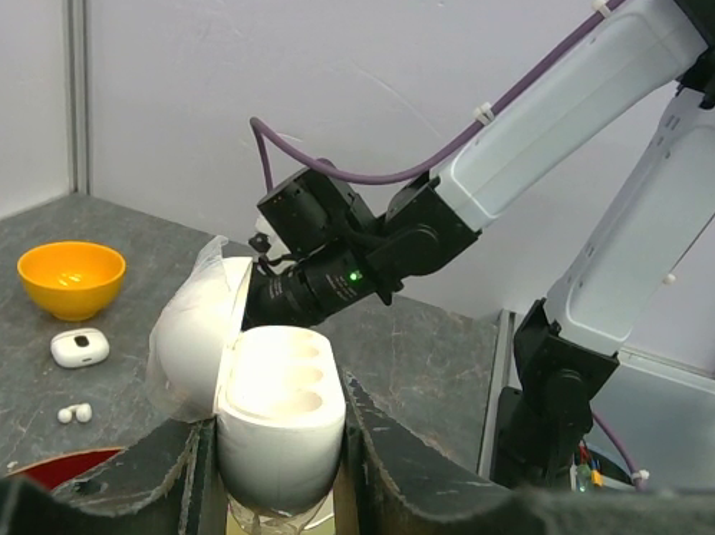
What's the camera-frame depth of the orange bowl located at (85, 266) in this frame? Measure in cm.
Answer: around 65.3 cm
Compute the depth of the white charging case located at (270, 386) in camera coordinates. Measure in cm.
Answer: around 10.9 cm
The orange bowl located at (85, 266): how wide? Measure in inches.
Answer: around 3.9 in
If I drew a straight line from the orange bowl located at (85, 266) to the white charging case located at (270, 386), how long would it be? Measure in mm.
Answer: around 596 mm
